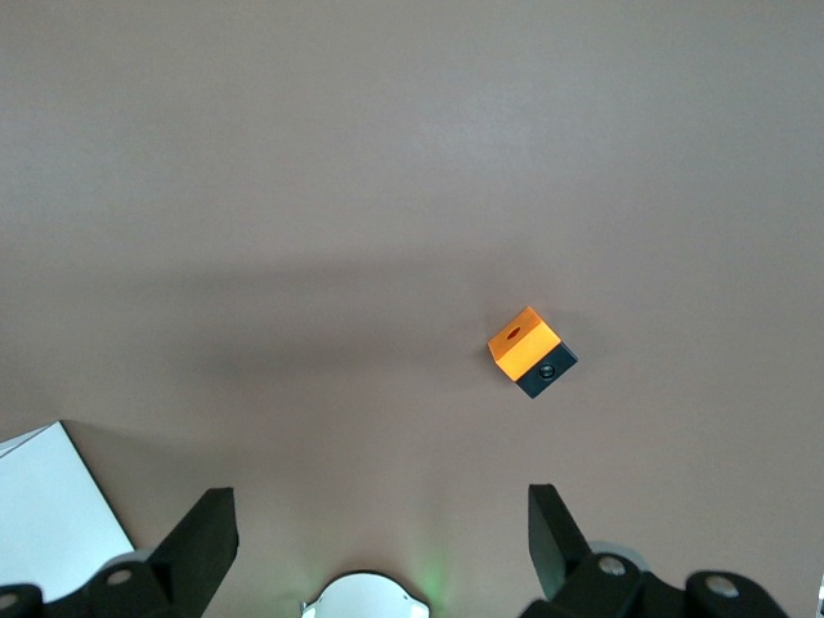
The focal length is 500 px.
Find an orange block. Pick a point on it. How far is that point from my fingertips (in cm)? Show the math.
Where the fingertips would meet: at (382, 492), depth ≈ 16.4 cm
Orange block: at (528, 337), depth ≈ 56.2 cm
Ahead = object depth - fingertip depth = 56.2 - 16.4 = 39.8 cm
Right of the fingertips ≈ 13.9 cm
Down from the fingertips ≈ -2.9 cm
Total distance = sqrt(ahead^2 + right^2 + down^2) = sqrt(39.8^2 + 13.9^2 + (-2.9)^2) = 42.3 cm
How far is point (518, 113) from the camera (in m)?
0.573
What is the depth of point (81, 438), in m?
0.682
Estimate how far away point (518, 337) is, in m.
0.580
